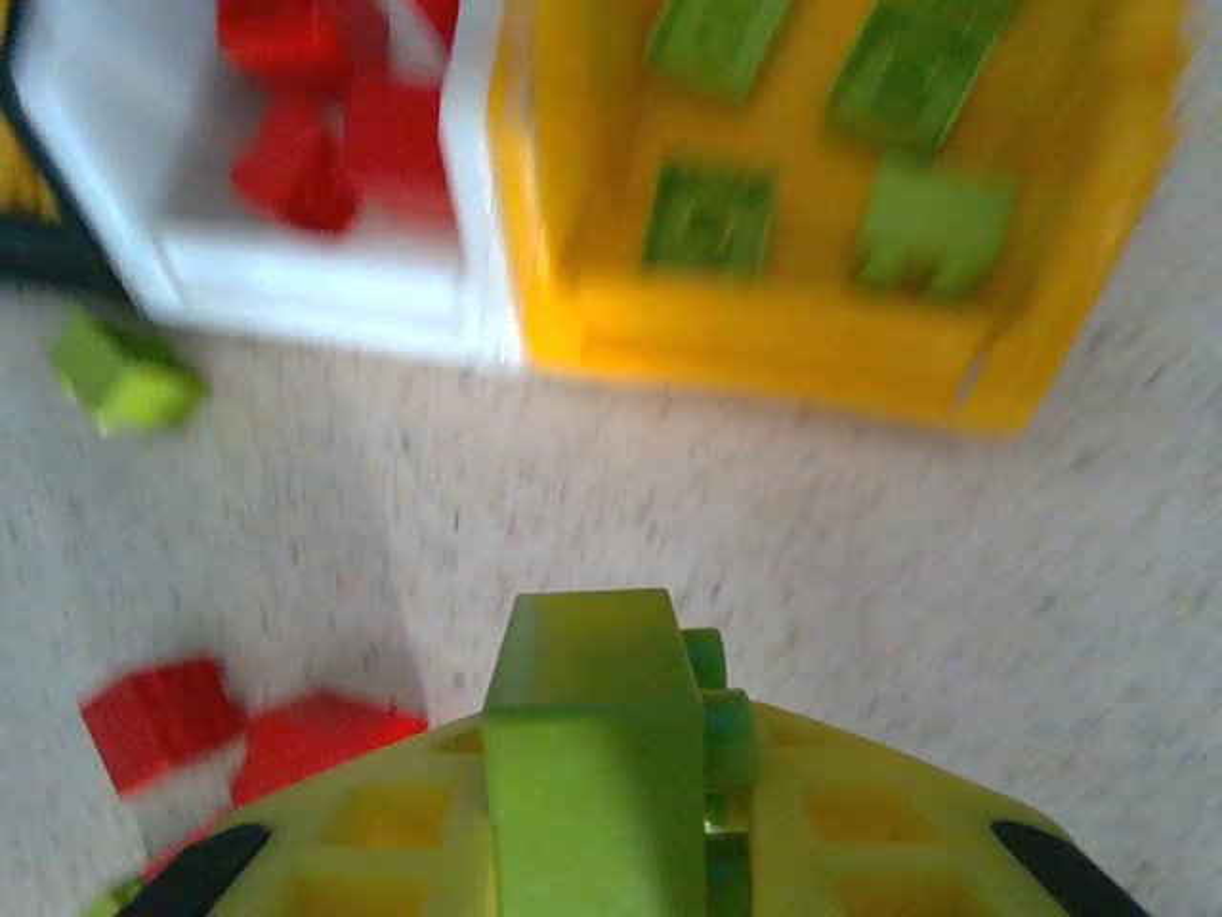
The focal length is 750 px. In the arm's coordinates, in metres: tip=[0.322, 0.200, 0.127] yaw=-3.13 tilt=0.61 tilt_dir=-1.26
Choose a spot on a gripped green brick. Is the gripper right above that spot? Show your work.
Gripped green brick: pixel (583, 717)
Spot straight below the gripper: (625, 743)
Error right in the picture ≈ 0.001 m
Error up in the picture ≈ 0.008 m
Picture right, in the arm's axes = (cos(yaw), sin(yaw)) = (cos(-3.13), sin(-3.13)) = (-1.000, -0.012)
Picture up, in the arm's axes = (-sin(yaw), cos(yaw)) = (0.012, -1.000)
Move = error right × picture right + error up × picture up = 0.001 × (-1.000, -0.012) + 0.008 × (0.012, -1.000) = (-0.001, -0.008) m
New position = tip + move = (0.322, 0.200) + (-0.001, -0.008) = (0.321, 0.192) m
Distance to move = √((-0.001)² + (-0.008)²) = 0.008 m
Lined up (within 0.02 m)? 0.008 < 0.02, so yes
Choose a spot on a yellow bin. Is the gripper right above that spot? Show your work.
Yellow bin: pixel (764, 363)
Spot straight below the gripper: (625, 743)
Error right in the picture ≈ 0.018 m
Error up in the picture ≈ 0.067 m
Picture right, in the arm's axes = (cos(yaw), sin(yaw)) = (cos(-3.13), sin(-3.13)) = (-1.000, -0.012)
Picture up, in the arm's axes = (-sin(yaw), cos(yaw)) = (0.012, -1.000)
Move = error right × picture right + error up × picture up = 0.018 × (-1.000, -0.012) + 0.067 × (0.012, -1.000) = (-0.017, -0.067) m
New position = tip + move = (0.322, 0.200) + (-0.017, -0.067) = (0.305, 0.133) m
Distance to move = √((-0.017)² + (-0.067)²) = 0.069 m
Lined up (within 0.02 m)? 0.069 ≥ 0.02, so no
